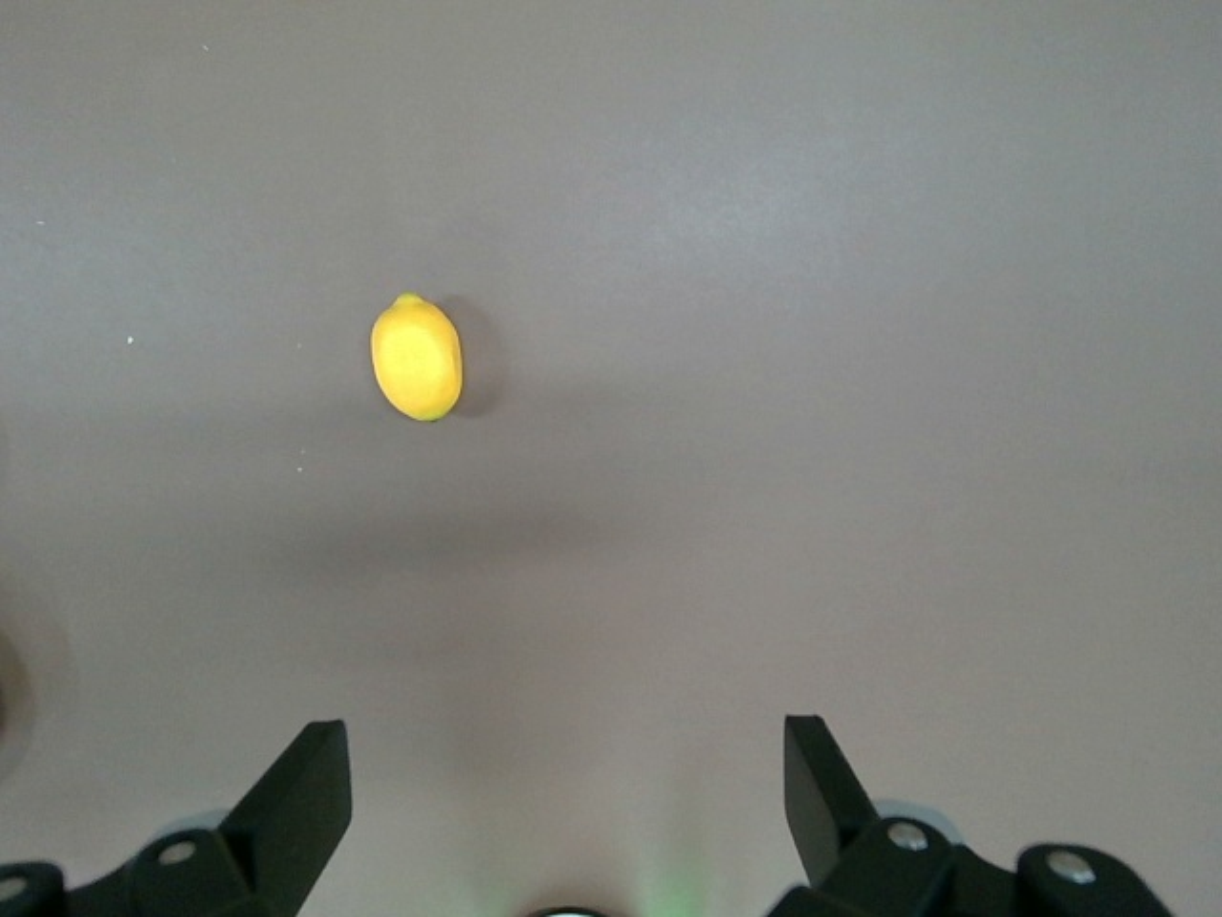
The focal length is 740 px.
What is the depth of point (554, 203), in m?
0.534
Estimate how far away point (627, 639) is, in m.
0.617
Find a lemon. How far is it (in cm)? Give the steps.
Location: (413, 342)
Endpoints: (416, 295), (416, 419)
Span in the image = 419 - 295 = 124 px
Physical span: about 8.7 cm
Depth = focal length * physical span / span in the image = 740 * 8.7 / 124 = 51.9 cm
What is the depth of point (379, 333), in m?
0.510
